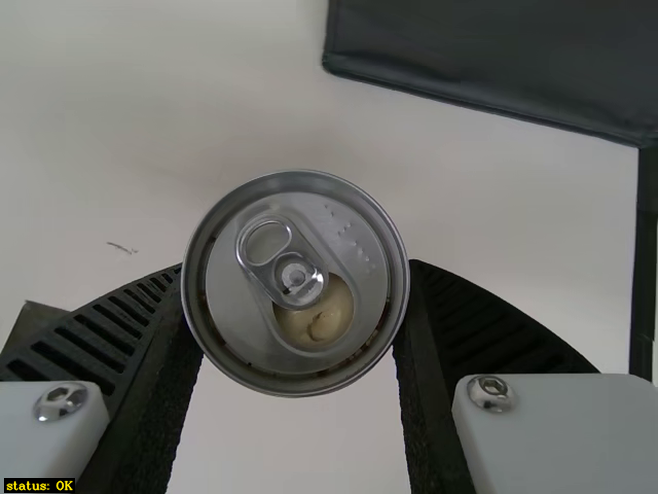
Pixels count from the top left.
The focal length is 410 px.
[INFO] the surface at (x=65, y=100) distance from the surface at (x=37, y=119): 1.1 inches
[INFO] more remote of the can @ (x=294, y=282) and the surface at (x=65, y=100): the surface at (x=65, y=100)
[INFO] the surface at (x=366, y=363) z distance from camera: 3.7 inches
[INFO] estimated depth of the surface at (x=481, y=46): 11.6 inches
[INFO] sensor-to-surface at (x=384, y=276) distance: 3.9 inches
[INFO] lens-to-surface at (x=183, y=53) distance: 13.9 inches
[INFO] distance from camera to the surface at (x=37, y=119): 13.1 inches
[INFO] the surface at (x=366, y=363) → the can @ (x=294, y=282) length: 1.0 inches
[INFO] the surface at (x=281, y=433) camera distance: 11.0 inches
